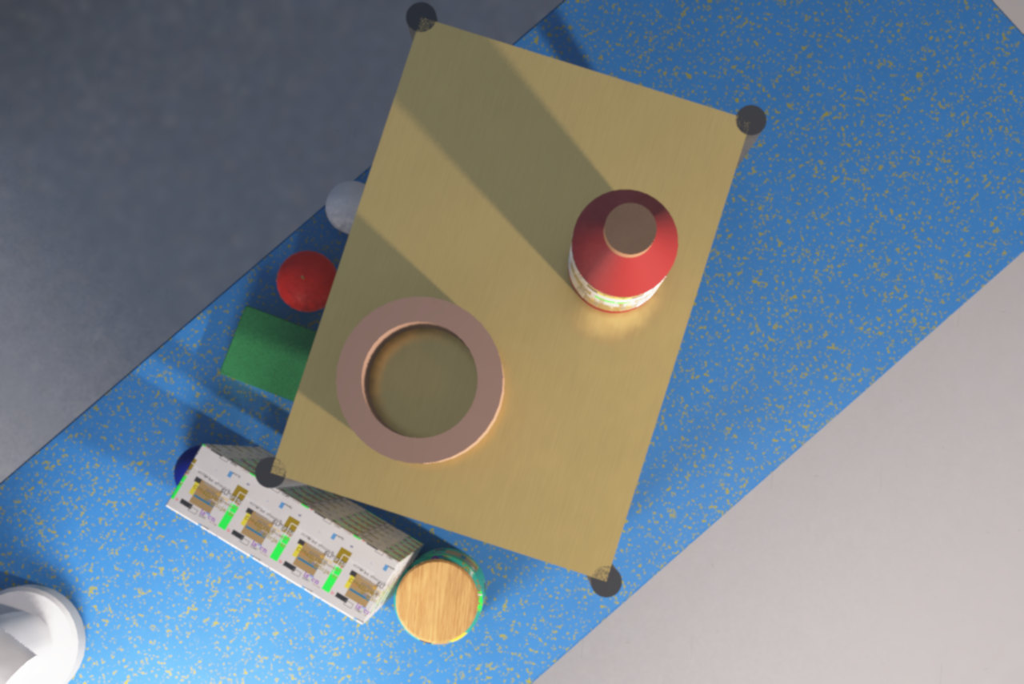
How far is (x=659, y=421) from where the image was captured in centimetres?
159.5

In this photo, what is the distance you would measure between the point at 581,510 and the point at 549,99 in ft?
0.928

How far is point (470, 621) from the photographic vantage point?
1.439 meters

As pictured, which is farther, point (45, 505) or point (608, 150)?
point (45, 505)

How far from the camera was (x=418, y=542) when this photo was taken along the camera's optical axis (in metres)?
1.572

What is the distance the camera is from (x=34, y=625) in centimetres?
152.2

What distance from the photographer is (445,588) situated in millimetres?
1442

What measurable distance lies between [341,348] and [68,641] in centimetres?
64.4

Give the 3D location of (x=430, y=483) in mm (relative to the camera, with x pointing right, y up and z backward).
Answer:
(-56, -96, -1067)

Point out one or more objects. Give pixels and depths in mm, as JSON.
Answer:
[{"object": "box", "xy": [296, 529], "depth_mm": 1308}]

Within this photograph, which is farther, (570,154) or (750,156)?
(750,156)

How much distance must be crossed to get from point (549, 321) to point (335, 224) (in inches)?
21.76

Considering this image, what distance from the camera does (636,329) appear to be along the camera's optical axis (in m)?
1.073

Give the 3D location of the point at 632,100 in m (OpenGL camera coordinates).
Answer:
(0.083, 0.167, -1.086)

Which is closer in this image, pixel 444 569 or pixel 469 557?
pixel 444 569

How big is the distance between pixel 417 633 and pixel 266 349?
336 mm

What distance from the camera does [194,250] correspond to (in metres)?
2.410

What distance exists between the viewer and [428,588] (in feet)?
4.730
